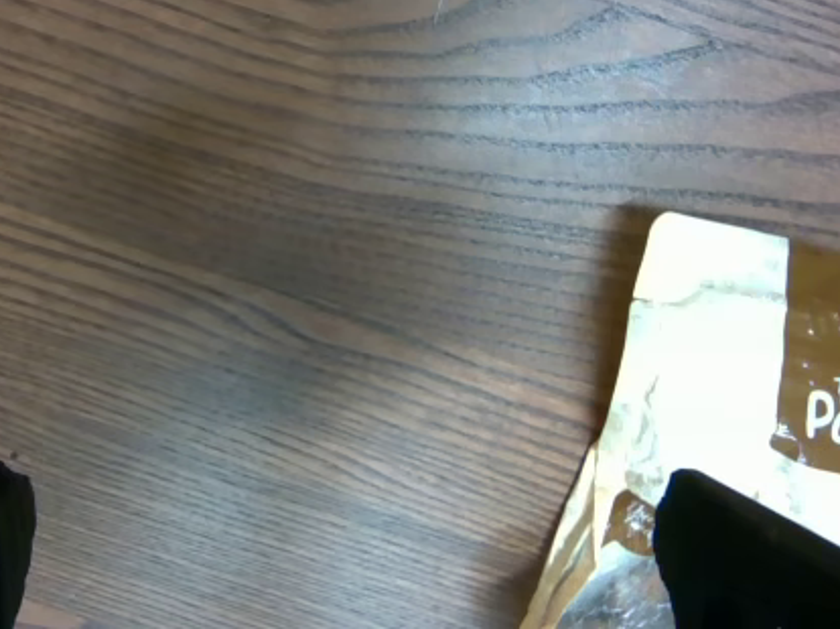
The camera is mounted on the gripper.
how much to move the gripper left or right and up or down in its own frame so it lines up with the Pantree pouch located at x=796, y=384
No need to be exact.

14 centimeters right / 4 centimeters down

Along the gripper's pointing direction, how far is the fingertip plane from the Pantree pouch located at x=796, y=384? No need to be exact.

9 centimeters

